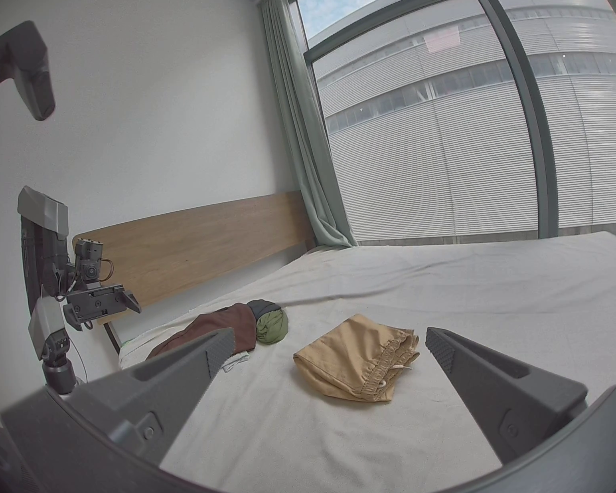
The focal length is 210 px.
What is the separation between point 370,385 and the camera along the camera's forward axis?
1.153 feet

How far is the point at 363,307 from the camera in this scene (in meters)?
0.691

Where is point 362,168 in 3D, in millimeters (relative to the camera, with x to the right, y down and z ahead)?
(375, -539, 1340)

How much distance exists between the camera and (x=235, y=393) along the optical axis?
1.457 ft

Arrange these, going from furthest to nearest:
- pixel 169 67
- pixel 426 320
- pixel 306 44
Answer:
1. pixel 306 44
2. pixel 169 67
3. pixel 426 320

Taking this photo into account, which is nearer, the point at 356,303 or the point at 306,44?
the point at 356,303

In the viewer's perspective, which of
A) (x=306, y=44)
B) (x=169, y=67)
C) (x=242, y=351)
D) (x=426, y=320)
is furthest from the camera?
(x=306, y=44)

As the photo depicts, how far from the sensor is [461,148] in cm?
92.2

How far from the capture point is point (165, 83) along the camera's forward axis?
883mm

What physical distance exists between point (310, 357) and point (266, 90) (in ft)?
6.091

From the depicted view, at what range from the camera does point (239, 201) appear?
1236 mm

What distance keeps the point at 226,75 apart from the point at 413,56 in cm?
131.5

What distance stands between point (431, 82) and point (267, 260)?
5.206 feet

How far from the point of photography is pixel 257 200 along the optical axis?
133.4 cm

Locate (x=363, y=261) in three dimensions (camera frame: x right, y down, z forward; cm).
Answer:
(31.0, 8.8, 113.3)

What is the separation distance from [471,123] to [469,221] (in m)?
0.589

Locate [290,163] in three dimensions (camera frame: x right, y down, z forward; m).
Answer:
(-0.151, -0.660, 1.577)

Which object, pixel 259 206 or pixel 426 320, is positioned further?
pixel 259 206

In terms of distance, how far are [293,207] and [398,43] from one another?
55.91 inches

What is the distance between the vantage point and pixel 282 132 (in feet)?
5.096

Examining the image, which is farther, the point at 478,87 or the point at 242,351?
the point at 478,87

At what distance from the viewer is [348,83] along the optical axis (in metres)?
1.217

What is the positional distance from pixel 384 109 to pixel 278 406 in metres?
1.557
